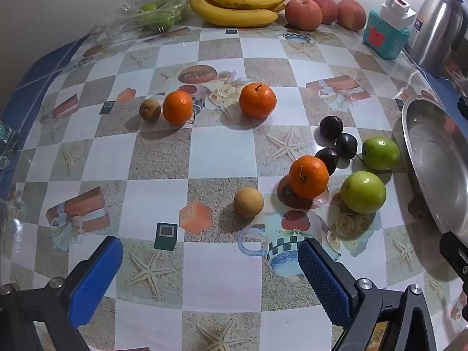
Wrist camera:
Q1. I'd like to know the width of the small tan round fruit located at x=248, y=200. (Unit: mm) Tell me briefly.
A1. Best guess: 25 mm.

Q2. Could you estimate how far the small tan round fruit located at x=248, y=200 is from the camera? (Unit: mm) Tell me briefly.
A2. Maybe 167 mm.

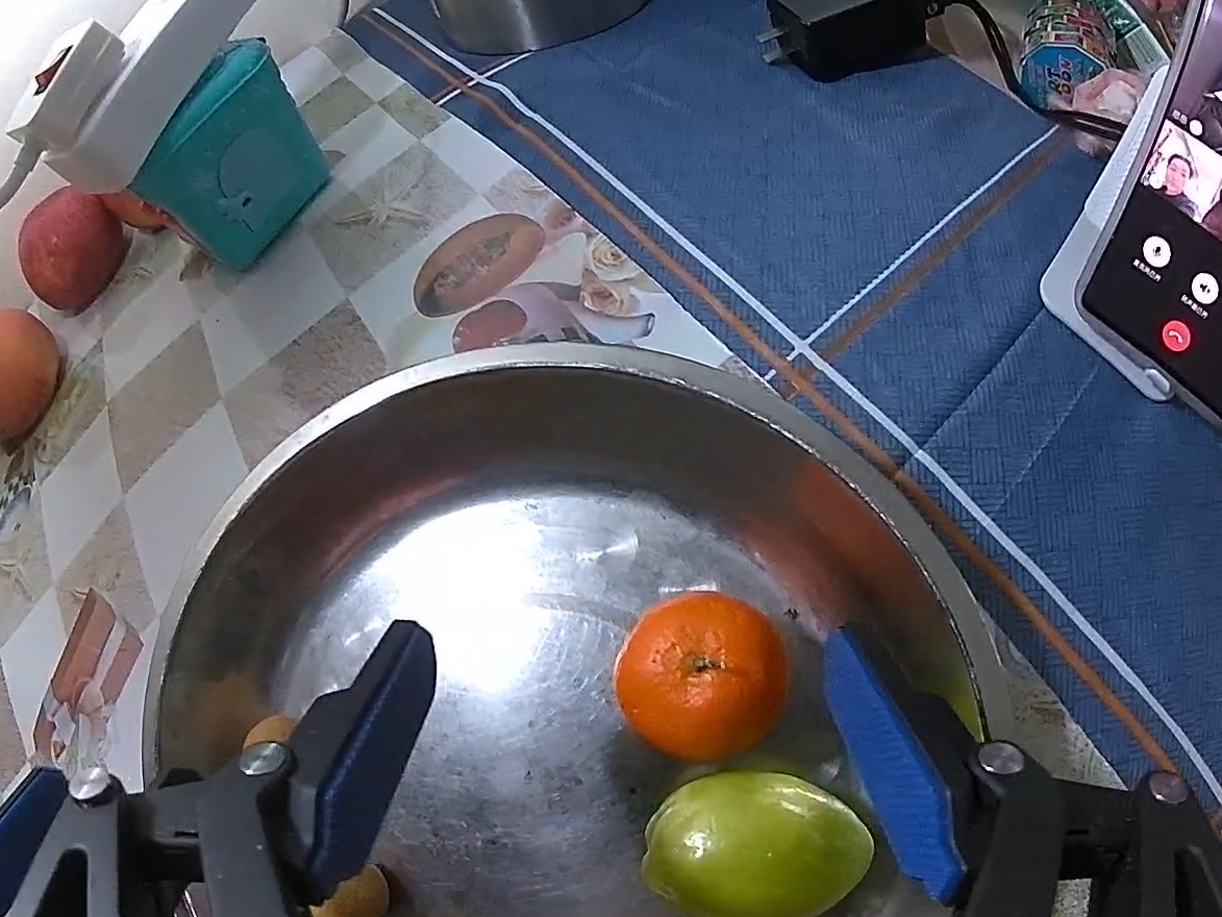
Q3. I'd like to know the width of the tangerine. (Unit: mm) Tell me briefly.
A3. Best guess: 39 mm.

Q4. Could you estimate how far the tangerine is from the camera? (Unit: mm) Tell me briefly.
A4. Maybe 129 mm.

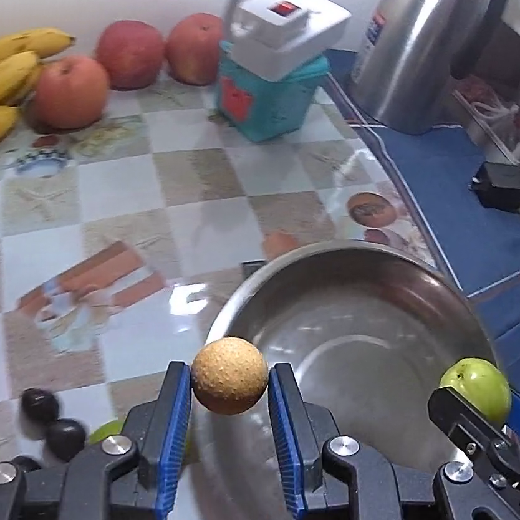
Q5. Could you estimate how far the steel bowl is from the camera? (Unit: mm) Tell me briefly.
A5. Maybe 271 mm.

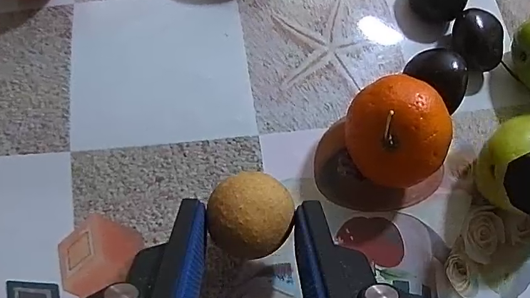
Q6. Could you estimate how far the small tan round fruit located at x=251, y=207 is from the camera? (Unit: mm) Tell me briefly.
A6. Maybe 115 mm.

